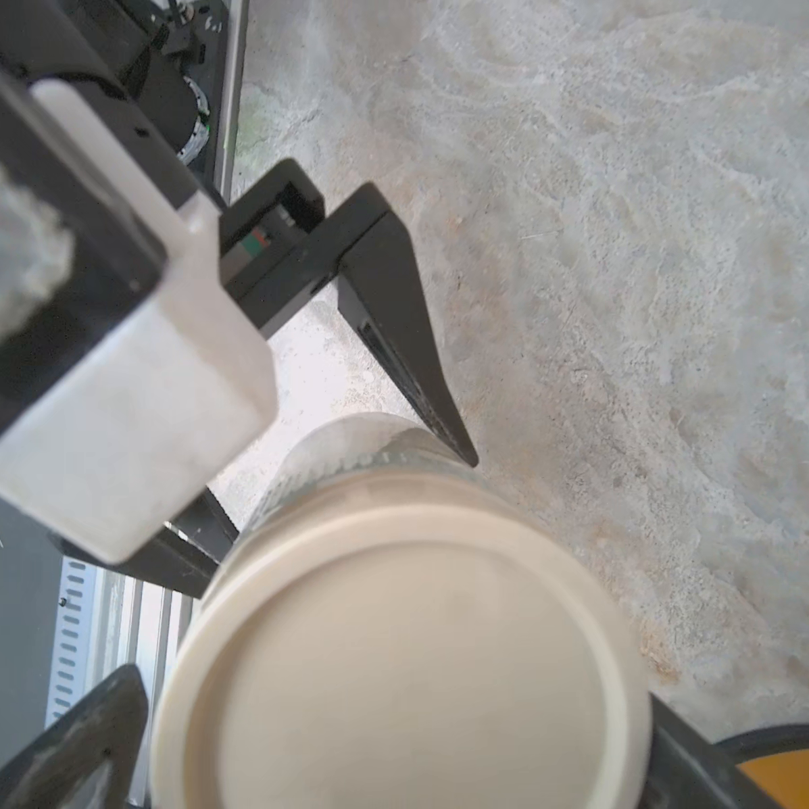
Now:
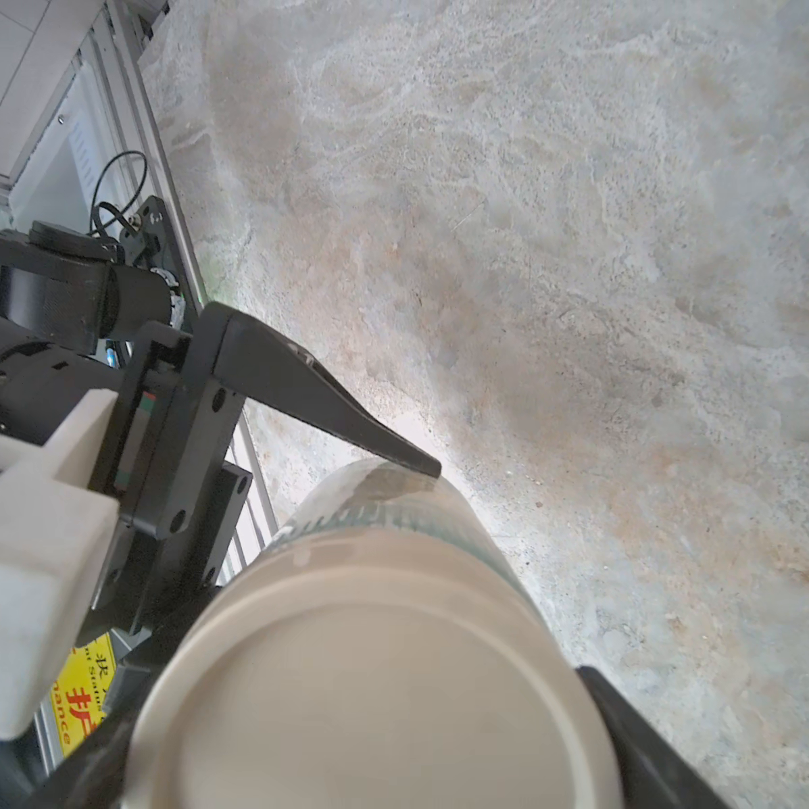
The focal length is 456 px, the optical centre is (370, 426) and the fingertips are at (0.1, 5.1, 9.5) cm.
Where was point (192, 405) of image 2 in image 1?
[305, 276]
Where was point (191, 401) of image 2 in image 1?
[305, 271]
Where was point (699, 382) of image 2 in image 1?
[656, 483]
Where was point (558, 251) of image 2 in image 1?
[600, 314]
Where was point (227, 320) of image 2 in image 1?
[382, 214]
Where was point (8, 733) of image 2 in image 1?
[115, 558]
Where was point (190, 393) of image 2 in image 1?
[308, 263]
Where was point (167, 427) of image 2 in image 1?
[267, 281]
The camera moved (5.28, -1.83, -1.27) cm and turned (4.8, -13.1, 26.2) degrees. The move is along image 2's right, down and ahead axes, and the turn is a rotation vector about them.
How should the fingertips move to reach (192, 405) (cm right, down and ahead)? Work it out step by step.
Same point in image 1: (305, 276)
Lens distortion: small
Corrected for the turn = (305, 276) rotated by (-4.8, 13.1, -26.2) degrees = (358, 338)
Parallax in x = 358 - 192 = 166 px
Pixels from centre = 358 - 370 = -12 px
Depth = (focal length * move right - pixels from centre * move ahead) / parallax = (456 * 5.28 - (-12) * (-1.27)) / 166 = (2407.68 - 15.24) / 166 = 2392.44 / 166 = 14.4 cm
Right of the camera = (x - centre x) * depth / focal length = (192 - 370) * 14.4 / 456 = -5.6 cm
Down from the camera = (y - centre y) * depth / focal length = (405 - 426) * 14.4 / 456 = -0.7 cm
Offset = (right, down, depth) - fingertips = (-5.6, -0.7, 14.4) - (0.1, 5.1, 9.5) = (-5.7, -5.8, 4.9) cm
Between the fingers? no
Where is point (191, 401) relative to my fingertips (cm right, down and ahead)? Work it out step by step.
Same point in image 1: (305, 271)
Lens distortion: small
Corrected for the turn = (305, 271) rotated by (-4.8, 13.1, -26.2) degrees = (356, 334)
Parallax in x = 356 - 191 = 165 px
Pixels from centre = 356 - 370 = -14 px
Depth = (focal length * move right - pixels from centre * move ahead) / parallax = (456 * 5.28 - (-14) * (-1.27)) / 165 = (2407.68 - 17.78) / 165 = 2389.9 / 165 = 14.5 cm
Right of the camera = (x - centre x) * depth / focal length = (191 - 370) * 14.5 / 456 = -5.7 cm
Down from the camera = (y - centre y) * depth / focal length = (401 - 426) * 14.5 / 456 = -0.8 cm
Offset = (right, down, depth) - fingertips = (-5.7, -0.8, 14.5) - (0.1, 5.1, 9.5) = (-5.8, -5.9, 5.0) cm
Between the fingers? no
